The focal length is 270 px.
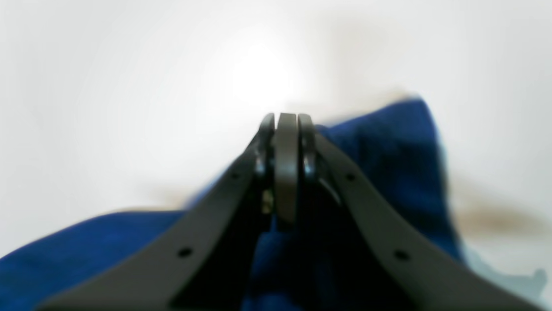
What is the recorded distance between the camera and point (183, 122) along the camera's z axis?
146mm

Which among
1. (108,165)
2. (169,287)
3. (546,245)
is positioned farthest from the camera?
(108,165)

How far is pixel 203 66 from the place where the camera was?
14.1 centimetres

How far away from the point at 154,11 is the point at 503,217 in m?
0.20

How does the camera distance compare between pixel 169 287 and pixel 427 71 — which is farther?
pixel 427 71

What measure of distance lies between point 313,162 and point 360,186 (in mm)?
19

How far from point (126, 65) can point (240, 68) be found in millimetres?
63

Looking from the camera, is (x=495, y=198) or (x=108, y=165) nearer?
(x=495, y=198)

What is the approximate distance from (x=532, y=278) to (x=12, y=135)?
0.29 meters

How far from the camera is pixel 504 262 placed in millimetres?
120

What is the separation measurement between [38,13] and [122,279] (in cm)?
18.2

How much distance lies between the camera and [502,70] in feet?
0.37

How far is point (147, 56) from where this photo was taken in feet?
0.48

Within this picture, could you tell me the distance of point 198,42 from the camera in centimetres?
14.1

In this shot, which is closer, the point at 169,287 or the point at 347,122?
the point at 169,287

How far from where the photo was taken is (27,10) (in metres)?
0.16

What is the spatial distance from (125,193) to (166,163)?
0.104ft

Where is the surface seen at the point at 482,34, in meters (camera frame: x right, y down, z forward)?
(0.090, -0.053, 0.113)

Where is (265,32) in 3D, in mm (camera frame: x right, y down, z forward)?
(-5, -60, 133)

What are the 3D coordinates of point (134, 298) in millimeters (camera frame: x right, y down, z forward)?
(-24, 24, 47)

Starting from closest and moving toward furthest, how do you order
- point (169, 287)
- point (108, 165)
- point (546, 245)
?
point (169, 287) < point (546, 245) < point (108, 165)

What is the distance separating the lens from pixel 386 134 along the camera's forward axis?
0.12 meters

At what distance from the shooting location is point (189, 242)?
6.1cm
